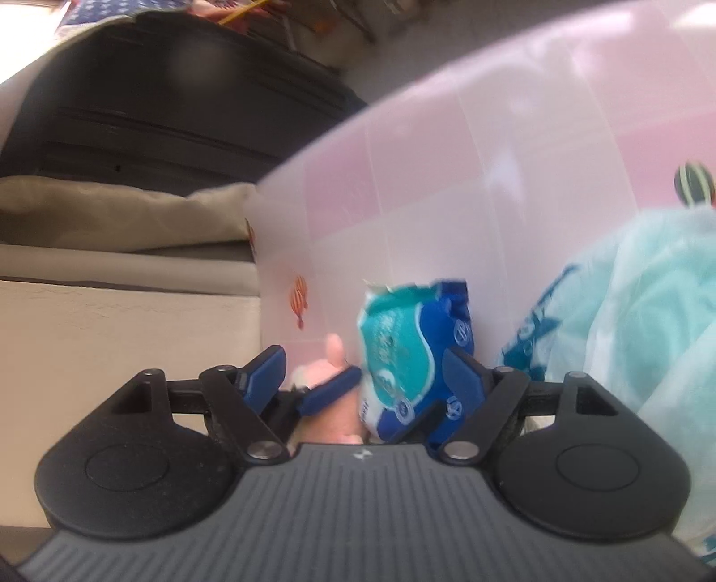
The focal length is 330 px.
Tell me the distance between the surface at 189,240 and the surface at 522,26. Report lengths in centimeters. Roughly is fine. The straight-line distance between the surface at 189,240 and the surface at 522,26 is 91cm.
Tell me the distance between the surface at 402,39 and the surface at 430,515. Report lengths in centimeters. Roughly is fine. The straight-line distance between the surface at 402,39 and the surface at 430,515 is 114cm.
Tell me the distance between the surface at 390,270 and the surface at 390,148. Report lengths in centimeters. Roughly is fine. The straight-line distance between the surface at 390,270 and the surface at 390,148 is 12cm.
